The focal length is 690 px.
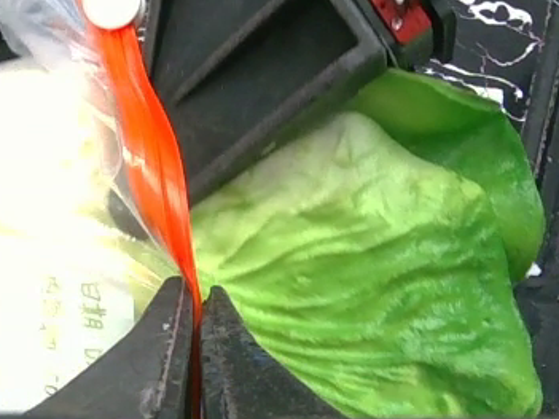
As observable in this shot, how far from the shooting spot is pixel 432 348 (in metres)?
0.17

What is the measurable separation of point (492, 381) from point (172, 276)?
0.254ft

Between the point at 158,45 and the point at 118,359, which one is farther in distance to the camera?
the point at 158,45

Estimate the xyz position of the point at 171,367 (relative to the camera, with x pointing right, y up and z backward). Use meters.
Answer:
(-0.016, -0.024, -0.101)

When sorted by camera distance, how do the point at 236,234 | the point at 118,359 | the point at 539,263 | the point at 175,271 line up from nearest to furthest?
the point at 118,359 < the point at 175,271 < the point at 236,234 < the point at 539,263

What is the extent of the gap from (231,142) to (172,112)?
18 mm

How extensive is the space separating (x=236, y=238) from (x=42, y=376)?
56mm

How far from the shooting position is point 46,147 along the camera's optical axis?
16.6 centimetres

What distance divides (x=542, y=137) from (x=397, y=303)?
32.6cm

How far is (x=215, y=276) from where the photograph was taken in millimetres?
167

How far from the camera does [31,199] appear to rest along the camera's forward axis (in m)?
0.16

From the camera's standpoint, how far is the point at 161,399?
3.52 inches

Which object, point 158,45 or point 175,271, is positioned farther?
point 158,45

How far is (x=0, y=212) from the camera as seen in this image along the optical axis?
0.526 feet

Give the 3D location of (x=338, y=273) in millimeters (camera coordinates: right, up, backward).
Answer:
(14, -15, -167)

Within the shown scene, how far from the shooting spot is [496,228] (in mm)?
175

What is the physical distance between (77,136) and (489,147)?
0.341 feet

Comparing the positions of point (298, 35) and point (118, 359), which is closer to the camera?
point (118, 359)

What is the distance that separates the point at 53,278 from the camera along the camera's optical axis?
0.16 metres

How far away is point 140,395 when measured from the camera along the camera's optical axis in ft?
0.28

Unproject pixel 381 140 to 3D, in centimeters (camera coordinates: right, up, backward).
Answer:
(2.5, 1.7, -17.8)

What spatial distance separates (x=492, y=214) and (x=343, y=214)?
0.121ft

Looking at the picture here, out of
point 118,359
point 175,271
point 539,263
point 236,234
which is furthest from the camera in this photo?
point 539,263
